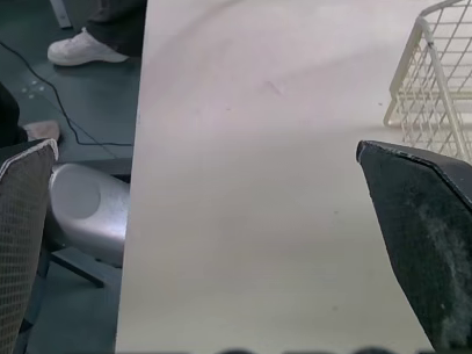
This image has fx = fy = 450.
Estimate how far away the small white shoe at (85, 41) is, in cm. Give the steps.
Real size ≈ 10.0 cm
Endpoints: (85, 30), (87, 61)
Size in the image = √((87 − 85)² + (61 − 30)²) = 31 px
Depth = focal length × real size ÷ size in the image = 450 × 10.0 ÷ 31 = 145.2 cm
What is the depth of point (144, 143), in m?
0.38
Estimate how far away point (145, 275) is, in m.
0.32
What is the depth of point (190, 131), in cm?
37.8
